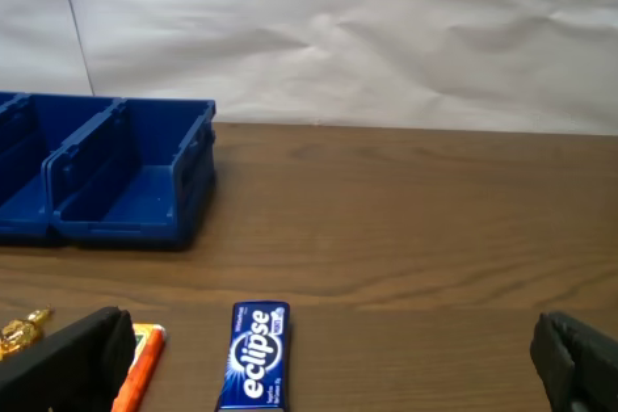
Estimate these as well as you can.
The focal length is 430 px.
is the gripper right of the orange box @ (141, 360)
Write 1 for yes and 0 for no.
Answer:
1
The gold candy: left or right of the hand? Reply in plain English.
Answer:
Easy: left.
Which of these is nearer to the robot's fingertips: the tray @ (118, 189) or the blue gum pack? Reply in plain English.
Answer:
The blue gum pack is nearest.
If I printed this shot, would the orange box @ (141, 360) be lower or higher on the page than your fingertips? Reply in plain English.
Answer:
In the shot, the orange box @ (141, 360) appears lower than the fingertips.
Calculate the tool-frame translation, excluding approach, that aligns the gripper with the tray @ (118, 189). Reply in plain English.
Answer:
Shift 23.0 cm to the left and 14.2 cm down.
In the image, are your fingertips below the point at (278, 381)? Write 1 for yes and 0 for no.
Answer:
0.
